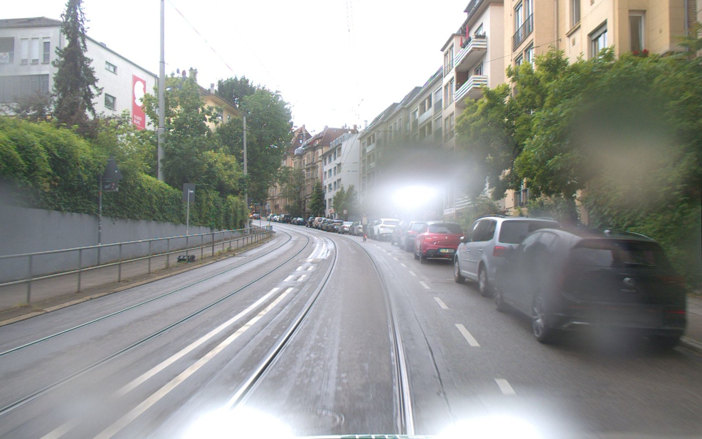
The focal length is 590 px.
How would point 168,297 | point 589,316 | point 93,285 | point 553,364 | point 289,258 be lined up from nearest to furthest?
1. point 553,364
2. point 589,316
3. point 168,297
4. point 93,285
5. point 289,258

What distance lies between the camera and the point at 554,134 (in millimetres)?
17320

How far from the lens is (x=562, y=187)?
801 inches

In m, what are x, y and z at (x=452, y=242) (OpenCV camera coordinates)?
(3.40, 0.89, 20.86)

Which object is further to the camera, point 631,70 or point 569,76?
point 569,76

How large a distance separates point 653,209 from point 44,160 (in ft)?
49.5

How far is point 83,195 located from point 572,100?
561 inches

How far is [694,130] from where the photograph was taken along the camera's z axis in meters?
10.2

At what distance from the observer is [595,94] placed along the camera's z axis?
1684 cm

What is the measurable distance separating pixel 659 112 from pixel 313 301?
27.5 feet

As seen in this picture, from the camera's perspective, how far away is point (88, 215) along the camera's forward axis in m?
17.8

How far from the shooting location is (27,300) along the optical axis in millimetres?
10852

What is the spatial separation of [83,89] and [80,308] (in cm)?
1530

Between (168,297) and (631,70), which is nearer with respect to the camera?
(168,297)

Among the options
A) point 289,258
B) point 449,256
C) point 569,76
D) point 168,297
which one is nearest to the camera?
point 168,297

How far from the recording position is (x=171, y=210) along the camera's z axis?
26040 millimetres

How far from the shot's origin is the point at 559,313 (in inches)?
285

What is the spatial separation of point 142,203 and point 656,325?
19.2m

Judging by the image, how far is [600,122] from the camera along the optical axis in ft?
49.6

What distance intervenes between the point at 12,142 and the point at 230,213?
28.4 m

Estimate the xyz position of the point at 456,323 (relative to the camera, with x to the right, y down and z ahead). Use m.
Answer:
(1.51, 1.54, 8.91)

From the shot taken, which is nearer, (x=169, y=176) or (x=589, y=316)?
(x=589, y=316)

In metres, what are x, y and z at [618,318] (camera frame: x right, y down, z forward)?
(3.07, 1.15, 6.93)
